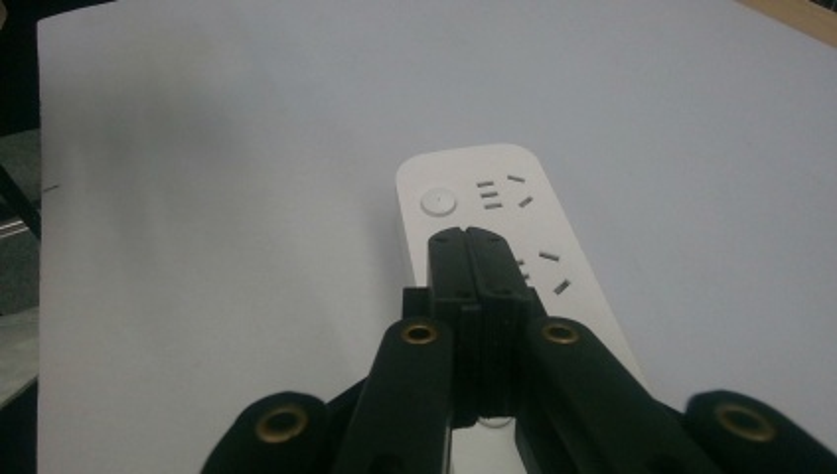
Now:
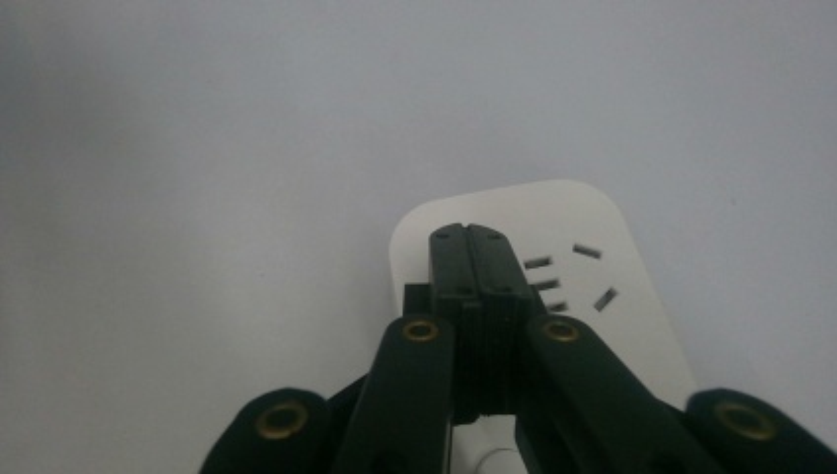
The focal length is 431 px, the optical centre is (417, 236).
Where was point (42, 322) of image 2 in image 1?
[168, 241]
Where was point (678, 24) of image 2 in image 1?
[599, 72]
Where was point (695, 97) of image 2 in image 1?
[609, 114]
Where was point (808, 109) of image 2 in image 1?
[688, 121]
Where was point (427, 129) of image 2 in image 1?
[422, 134]
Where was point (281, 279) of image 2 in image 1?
[323, 218]
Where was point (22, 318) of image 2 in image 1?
[156, 239]
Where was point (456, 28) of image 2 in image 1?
[444, 76]
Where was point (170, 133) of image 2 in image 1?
[250, 137]
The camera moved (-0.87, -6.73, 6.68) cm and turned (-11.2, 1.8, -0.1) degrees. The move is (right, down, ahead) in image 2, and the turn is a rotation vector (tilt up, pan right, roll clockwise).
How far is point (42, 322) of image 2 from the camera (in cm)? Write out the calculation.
Match in image 1: (168, 241)
Lens distortion: small
Corrected for the turn = (168, 241) rotated by (11.2, -1.8, 0.1) degrees = (145, 155)
Parallax in y = 155 − 322 = -167 px
Pixels from centre = 155 − 236 = -81 px
Depth = (focal length × move down − pixels from centre × move ahead) / parallax = (431 × (-6.73) − (-81) × 6.68) / (-167) = (-2900.63 − (-541.08)) / (-167) = -2359.55 / (-167) = 14.1 cm
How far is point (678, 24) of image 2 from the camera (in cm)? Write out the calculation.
Match in image 1: (599, 72)
Lens distortion: small
Corrected for the turn = (599, 72) rotated by (11.2, -1.8, 0.1) degrees = (601, -30)
Parallax in x = 601 − 678 = -77 px
Pixels from centre = 601 − 417 = 184 px
Depth = (focal length × move right − pixels from centre × move ahead) / parallax = (431 × (-0.87) − 184 × 6.68) / (-77) = (-374.97 − 1229.12) / (-77) = -1604.09 / (-77) = 20.8 cm
